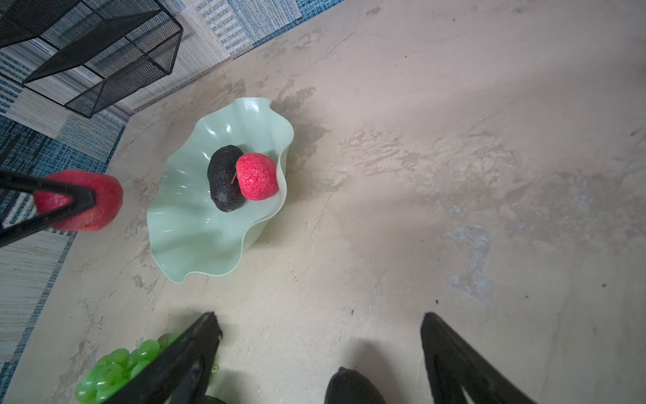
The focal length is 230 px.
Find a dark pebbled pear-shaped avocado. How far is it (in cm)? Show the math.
Position in the image: (227, 197)
Endpoints: (224, 146), (227, 212)
Size in the image = √((227 − 224)² + (212 − 146)²) = 66 px
Real size ≈ 8.5 cm
Depth = focal length × real size / size in the image = 230 × 8.5 / 66 = 29.6 cm
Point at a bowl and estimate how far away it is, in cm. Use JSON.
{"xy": [200, 239], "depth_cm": 31.8}
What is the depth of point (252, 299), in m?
0.27
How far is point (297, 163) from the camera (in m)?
0.31
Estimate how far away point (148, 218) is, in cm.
31.1
